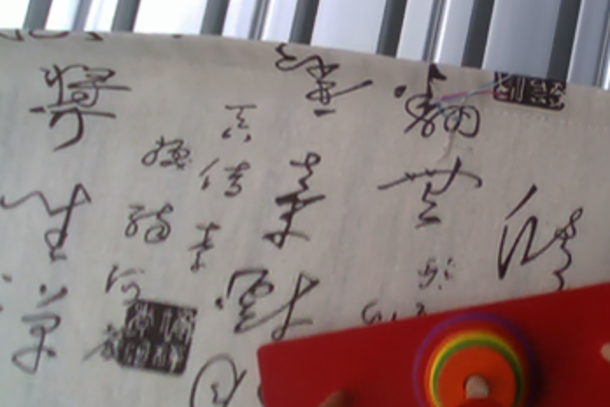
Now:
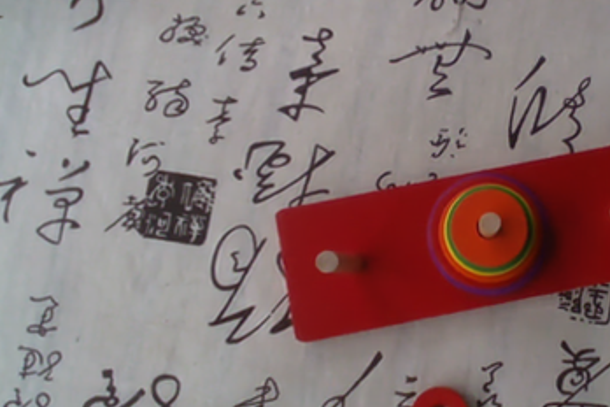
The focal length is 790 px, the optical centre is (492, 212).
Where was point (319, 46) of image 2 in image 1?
[306, 171]
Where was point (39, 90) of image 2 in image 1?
[16, 212]
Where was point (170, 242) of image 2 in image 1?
[149, 373]
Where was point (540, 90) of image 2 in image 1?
[531, 220]
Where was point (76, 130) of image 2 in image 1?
[54, 255]
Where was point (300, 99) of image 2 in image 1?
[285, 226]
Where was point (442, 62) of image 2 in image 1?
[431, 189]
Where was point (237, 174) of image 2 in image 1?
[218, 303]
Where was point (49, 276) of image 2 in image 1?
[25, 405]
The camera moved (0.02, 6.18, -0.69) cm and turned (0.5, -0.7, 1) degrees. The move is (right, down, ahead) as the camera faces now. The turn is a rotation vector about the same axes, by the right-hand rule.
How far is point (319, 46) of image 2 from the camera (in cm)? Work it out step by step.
Match in image 1: (306, 171)
Lens distortion: small
With the camera's turn undone = (306, 171) rotated by (-0.5, 0.7, -1) degrees = (316, 181)
Disparity in y = 181 - 46 = 135 px
Pixels from centre = 181 - 212 = -31 px
Depth = (focal length · move down - pixels from centre · move ahead) / disparity = (790 · 6.18 - (-31) · (-0.69)) / 135 = (4882.2 - 21.39) / 135 = 4860.81 / 135 = 36.0 cm
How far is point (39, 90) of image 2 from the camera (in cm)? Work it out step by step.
Match in image 1: (16, 212)
Lens distortion: small
With the camera's turn undone = (16, 212) rotated by (-0.5, 0.7, -1) degrees = (29, 227)
Disparity in y = 227 - 90 = 137 px
Pixels from centre = 227 - 212 = 15 px
Depth = (focal length · move down - pixels from centre · move ahead) / disparity = (790 · 6.18 - 15 · (-0.69)) / 137 = (4882.2 - (-10.35)) / 137 = 4892.55 / 137 = 35.7 cm
